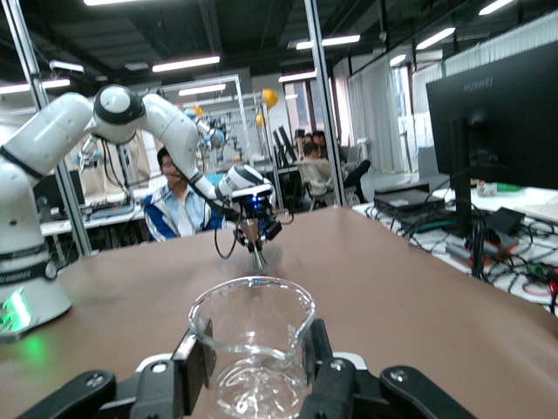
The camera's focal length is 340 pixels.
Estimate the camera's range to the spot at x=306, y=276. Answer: 845 millimetres
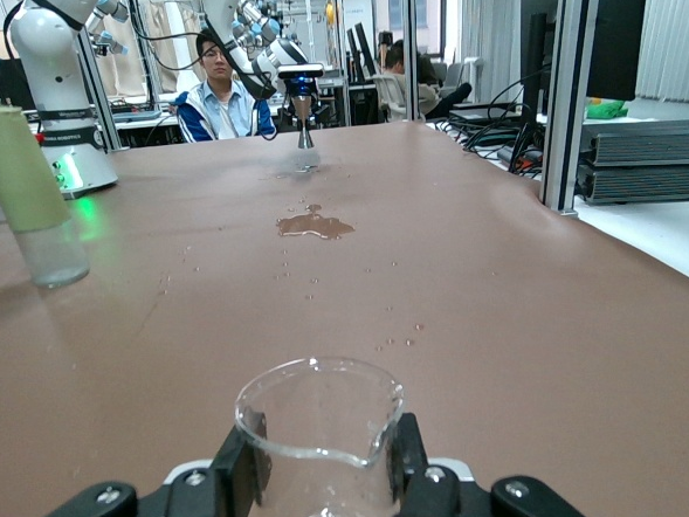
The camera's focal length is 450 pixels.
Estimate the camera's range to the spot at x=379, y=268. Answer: 604 millimetres
